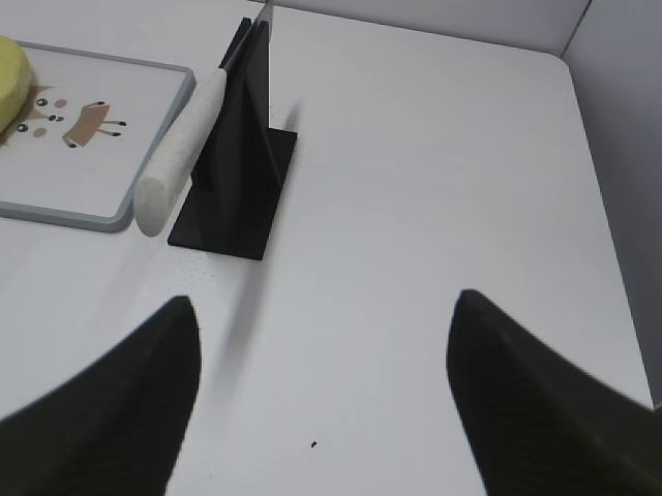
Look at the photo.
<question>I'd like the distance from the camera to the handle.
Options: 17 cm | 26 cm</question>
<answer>26 cm</answer>
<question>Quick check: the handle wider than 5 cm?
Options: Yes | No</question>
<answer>No</answer>
